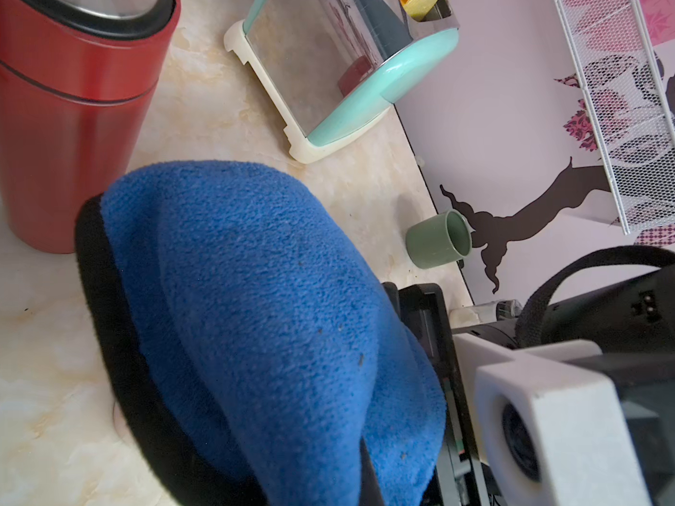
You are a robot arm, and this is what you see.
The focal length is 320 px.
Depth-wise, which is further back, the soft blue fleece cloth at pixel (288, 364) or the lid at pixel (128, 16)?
The lid.
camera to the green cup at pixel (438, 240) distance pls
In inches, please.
20.3 in.
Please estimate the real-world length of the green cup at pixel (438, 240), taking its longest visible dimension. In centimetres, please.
10.9 cm.
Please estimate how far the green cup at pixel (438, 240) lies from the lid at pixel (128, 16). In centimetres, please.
48.4 cm.
